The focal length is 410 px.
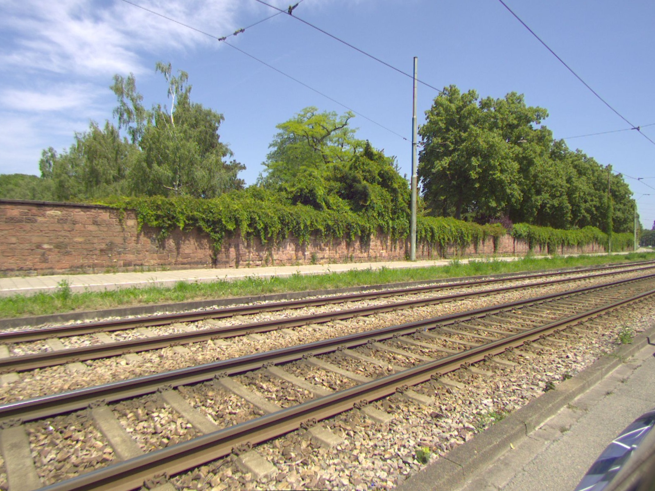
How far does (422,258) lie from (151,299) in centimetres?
2017

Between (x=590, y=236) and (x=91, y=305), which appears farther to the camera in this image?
(x=590, y=236)

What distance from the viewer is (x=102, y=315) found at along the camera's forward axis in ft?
23.3

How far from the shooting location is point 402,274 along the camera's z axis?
14.2 metres

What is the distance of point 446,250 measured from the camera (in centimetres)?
2800

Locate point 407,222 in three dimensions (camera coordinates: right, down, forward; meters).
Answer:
(4.66, -1.27, 24.10)

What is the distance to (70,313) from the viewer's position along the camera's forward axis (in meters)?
6.76

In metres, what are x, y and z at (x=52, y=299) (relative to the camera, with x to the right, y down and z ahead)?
(-5.12, 0.97, 7.22)

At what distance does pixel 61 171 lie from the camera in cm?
5084

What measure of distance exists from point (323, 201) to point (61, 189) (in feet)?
158

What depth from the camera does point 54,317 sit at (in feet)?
21.6

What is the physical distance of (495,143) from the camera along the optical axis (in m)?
36.2

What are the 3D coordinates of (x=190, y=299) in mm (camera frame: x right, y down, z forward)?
(-2924, 1108, 8520)

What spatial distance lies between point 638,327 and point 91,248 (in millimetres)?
13672

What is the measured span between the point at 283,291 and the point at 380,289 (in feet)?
11.8

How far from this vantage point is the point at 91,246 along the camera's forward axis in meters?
12.2

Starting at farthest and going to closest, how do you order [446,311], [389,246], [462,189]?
[462,189] → [389,246] → [446,311]

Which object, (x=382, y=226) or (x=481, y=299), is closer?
(x=481, y=299)

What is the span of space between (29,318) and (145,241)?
721 cm

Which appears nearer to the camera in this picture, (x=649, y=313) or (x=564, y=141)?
(x=649, y=313)

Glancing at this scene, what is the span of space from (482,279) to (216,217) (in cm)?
1074

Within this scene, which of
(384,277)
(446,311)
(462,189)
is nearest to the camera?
(446,311)

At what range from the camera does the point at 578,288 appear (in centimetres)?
1440
